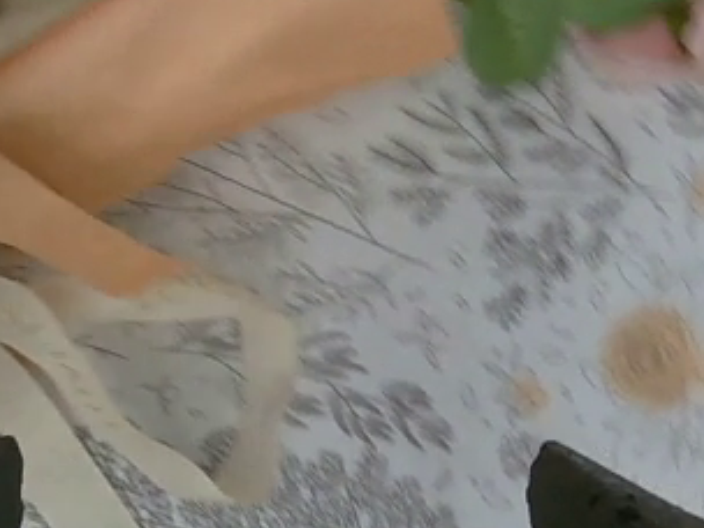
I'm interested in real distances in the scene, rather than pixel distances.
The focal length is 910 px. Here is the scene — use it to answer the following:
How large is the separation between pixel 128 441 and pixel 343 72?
137 millimetres

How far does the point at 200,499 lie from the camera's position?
0.30 metres

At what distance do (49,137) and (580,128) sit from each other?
20.7 centimetres

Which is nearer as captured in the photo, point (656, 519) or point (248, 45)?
point (656, 519)

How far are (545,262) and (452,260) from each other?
1.43 inches

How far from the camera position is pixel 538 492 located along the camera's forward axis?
144 millimetres

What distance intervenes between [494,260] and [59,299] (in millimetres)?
161

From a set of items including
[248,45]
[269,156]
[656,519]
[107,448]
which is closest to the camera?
[656,519]

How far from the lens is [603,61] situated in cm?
35.9

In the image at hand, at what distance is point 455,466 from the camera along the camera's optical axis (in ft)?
1.06

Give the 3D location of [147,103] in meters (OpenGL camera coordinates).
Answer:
(-0.052, 0.041, -0.230)

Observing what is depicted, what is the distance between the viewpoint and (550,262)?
344mm

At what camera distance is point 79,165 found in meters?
0.23

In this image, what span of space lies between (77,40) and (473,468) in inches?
7.90

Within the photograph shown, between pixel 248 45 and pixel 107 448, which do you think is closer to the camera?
pixel 248 45

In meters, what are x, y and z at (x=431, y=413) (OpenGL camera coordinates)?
(0.028, -0.054, -0.325)

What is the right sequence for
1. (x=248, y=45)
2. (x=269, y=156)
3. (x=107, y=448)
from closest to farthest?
1. (x=248, y=45)
2. (x=107, y=448)
3. (x=269, y=156)

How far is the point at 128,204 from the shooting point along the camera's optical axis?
0.31 meters

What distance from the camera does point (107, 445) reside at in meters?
0.29

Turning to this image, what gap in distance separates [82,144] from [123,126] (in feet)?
0.04

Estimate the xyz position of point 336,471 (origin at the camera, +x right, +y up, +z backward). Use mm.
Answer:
(-5, -73, -313)

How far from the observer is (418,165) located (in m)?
0.34
